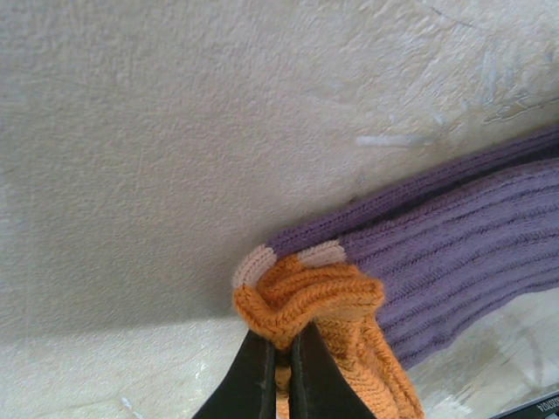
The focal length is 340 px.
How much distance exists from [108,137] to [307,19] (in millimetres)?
43

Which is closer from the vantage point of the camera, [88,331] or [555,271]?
[88,331]

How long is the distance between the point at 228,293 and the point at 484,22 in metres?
0.091

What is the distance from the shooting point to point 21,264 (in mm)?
67

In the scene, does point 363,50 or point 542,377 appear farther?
point 542,377

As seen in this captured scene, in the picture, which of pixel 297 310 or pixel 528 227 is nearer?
pixel 297 310

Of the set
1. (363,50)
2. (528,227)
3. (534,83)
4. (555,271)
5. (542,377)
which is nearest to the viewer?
(363,50)

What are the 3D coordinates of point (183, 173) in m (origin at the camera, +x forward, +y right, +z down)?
(0.070, -0.019, -0.007)

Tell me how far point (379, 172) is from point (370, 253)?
0.072ft

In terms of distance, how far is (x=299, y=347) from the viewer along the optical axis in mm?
68

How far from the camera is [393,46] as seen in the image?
7.2 centimetres

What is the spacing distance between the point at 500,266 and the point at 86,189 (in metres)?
0.133

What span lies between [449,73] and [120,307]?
0.319 feet

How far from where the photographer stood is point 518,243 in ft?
0.389

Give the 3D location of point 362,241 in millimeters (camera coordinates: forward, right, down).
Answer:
(89, 22, 9)

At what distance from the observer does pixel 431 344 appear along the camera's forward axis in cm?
13.0

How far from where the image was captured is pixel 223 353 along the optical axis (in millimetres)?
105

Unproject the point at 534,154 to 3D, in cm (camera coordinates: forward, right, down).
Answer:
(10.4, 8.0, -1.6)

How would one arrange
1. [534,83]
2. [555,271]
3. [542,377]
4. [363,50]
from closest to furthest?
1. [363,50]
2. [534,83]
3. [555,271]
4. [542,377]

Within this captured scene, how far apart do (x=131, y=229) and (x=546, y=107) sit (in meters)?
0.120

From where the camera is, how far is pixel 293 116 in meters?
0.072

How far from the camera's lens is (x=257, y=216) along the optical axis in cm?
8.2

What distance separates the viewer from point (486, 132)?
0.096m
